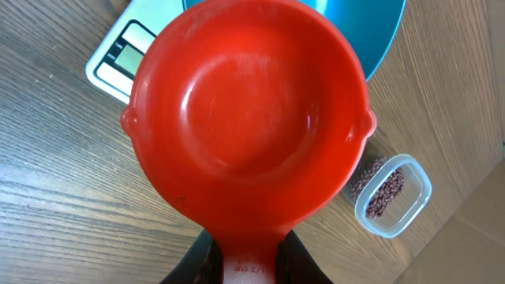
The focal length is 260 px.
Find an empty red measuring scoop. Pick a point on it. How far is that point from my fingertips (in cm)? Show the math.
Where the fingertips would meet: at (250, 233), depth: about 9.5 cm
Empty red measuring scoop: at (248, 118), depth: about 9.5 cm
Ahead = object depth - fingertip depth = 9.5 - 9.5 = 0.0 cm
Right of the fingertips: about -0.1 cm
Down from the fingertips: about -4.3 cm
Total distance = sqrt(ahead^2 + right^2 + down^2) = sqrt(0.0^2 + (-0.1)^2 + (-4.3)^2) = 4.3 cm
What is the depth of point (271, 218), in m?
0.08
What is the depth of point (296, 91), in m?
0.09
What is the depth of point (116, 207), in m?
0.27
